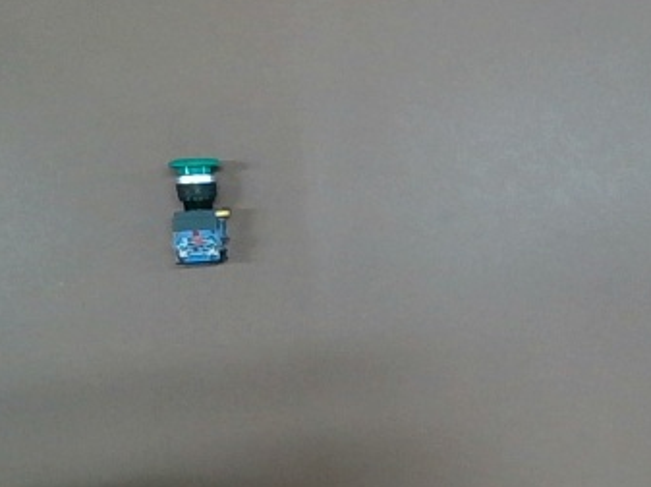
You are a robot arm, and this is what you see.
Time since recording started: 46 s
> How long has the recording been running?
It has been running for 46 seconds.
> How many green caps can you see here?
There is one green cap.
> Compute the norm of the vector from the green-capped button near (198, 215) to pixel (275, 109). In m, please. No need to be exact. Just the number.
0.10
> Give the depth of the green-capped button near (198, 215) relative to the camera. In m, please. No need to be exact. Just the number.
0.57
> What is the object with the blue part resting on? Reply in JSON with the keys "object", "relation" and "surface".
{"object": "push-button switch", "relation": "on", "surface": "plain brownish-grey surface"}
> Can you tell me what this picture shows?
A small push-button switch with a green cap, a black collar and a blue lower part lies on a plain brownish-grey surface.
> Looking at this photo, what's the depth of pixel (408, 416) (m)? No need to be exact. Just the number.
0.58
